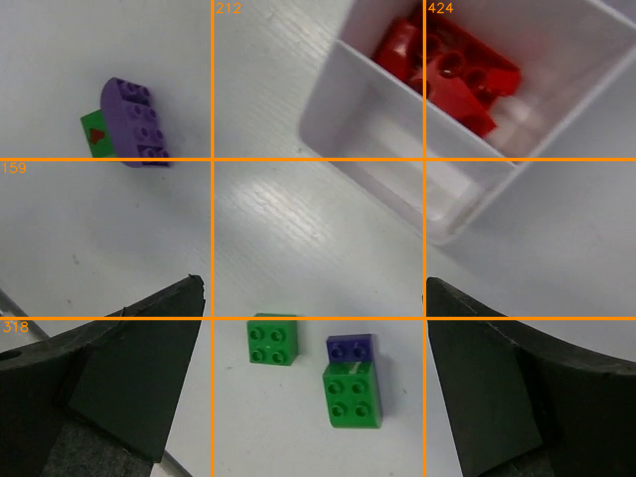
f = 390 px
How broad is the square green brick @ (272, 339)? Approximately 3.4 centimetres
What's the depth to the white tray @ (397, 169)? Approximately 25.1 centimetres
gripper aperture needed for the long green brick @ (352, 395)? Approximately 3.4 centimetres
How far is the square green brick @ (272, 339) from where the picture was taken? Approximately 27.3 centimetres
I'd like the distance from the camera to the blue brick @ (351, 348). Approximately 27.1 centimetres
